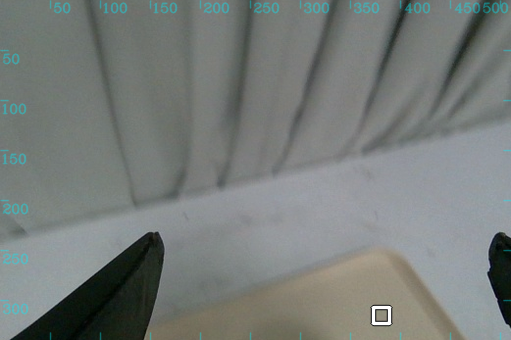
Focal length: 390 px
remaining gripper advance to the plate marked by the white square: 17.7 cm
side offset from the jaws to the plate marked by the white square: Right: 8.9 cm
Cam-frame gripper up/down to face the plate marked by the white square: Down
